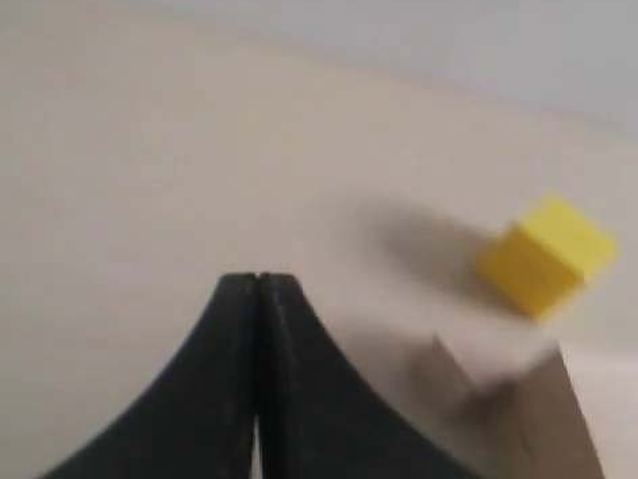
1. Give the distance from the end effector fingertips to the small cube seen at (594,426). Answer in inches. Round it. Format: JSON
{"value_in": 11}
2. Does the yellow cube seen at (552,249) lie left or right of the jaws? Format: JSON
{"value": "right"}
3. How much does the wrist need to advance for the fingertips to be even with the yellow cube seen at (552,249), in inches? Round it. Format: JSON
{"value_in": 11}
